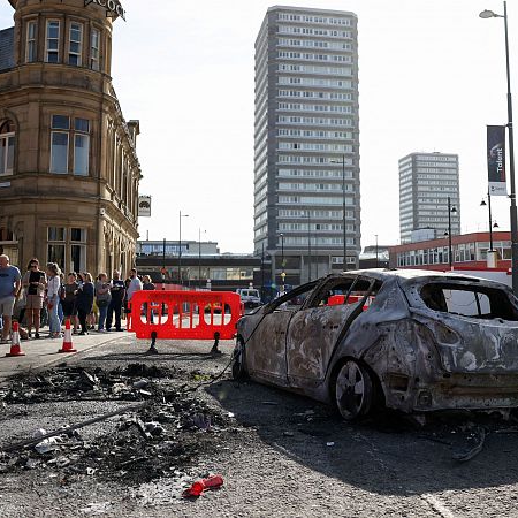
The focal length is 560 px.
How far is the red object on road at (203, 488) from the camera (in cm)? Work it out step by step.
Edge pixels: (182, 496), (223, 477)
Physical size: about 26.7 cm
Size in the image = sqrt((223 - 182)^2 + (496 - 477)^2) = 45 px
Distance = focal length * physical size / size in the image = 560 * 26.7 / 45 = 332.3 cm
